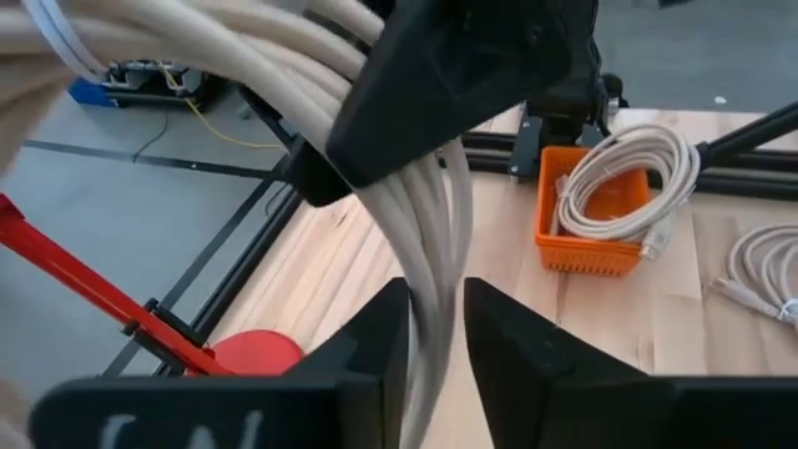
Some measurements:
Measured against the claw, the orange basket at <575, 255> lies right.
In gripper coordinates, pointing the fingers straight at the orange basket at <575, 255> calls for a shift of 17.4 cm to the right and 11.8 cm down.
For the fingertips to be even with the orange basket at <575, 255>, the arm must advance 29.9 cm.
